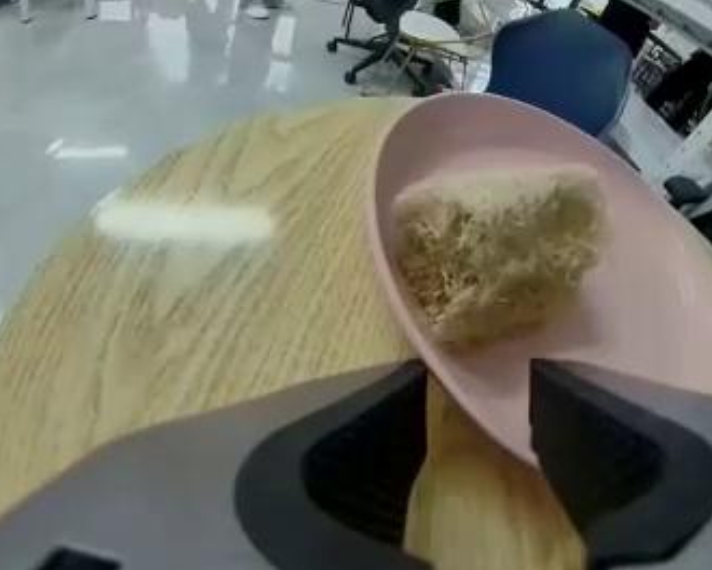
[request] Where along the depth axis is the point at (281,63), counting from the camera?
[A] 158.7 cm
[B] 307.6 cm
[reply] A
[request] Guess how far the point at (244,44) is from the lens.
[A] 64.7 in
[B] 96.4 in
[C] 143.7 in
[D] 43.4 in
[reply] A
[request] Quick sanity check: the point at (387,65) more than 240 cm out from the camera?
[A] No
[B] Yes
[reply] A
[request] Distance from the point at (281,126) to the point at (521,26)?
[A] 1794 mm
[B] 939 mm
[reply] B
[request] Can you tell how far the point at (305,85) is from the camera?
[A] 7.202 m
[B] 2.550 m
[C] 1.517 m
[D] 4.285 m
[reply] C
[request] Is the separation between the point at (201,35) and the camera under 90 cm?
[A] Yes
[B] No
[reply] B
